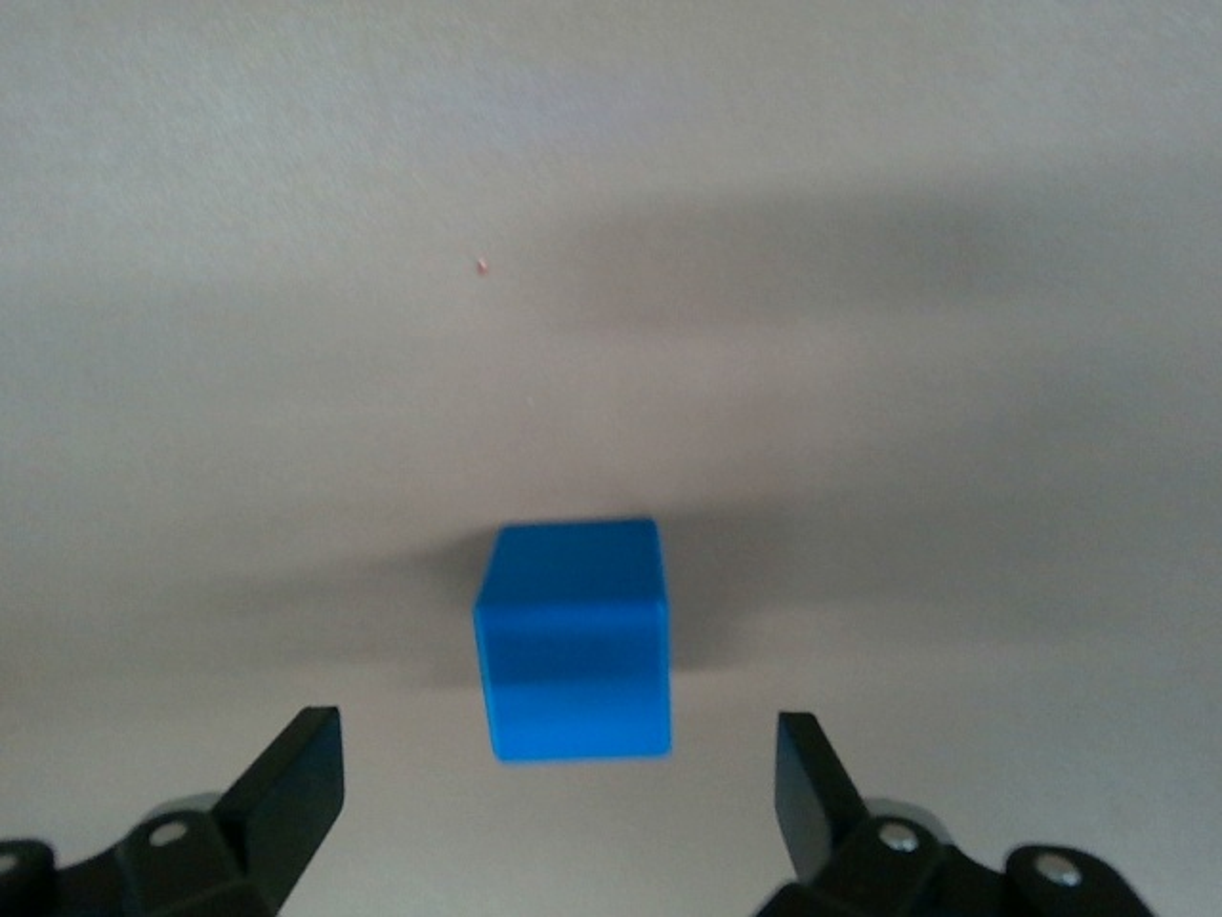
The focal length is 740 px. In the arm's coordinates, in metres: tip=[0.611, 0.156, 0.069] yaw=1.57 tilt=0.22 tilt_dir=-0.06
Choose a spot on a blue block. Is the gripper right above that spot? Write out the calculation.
Blue block: at (569, 606)
Where the gripper would land: (573, 665)
Error right in the picture ~ 0.000 m
Error up in the picture ~ 0.016 m
Picture right, in the arm's axes = (cos(yaw), sin(yaw)) = (cos(1.57), sin(1.57)) = (0.001, 1.000)
Picture up, in the arm's axes = (-sin(yaw), cos(yaw)) = (-1.000, 0.001)
Move = error right * picture right + error up * picture up = 0.000 * (0.001, 1.000) + 0.016 * (-1.000, 0.001) = (-0.016, 0.000) m
Target = tip + move = (0.611, 0.156) + (-0.016, 0.000) = (0.595, 0.156) m
Distance to move = sqrt((-0.016)**2 + 0.000**2) = 0.016 m
Lined up (within 0.02 m)? 0.016 < 0.02, so yes
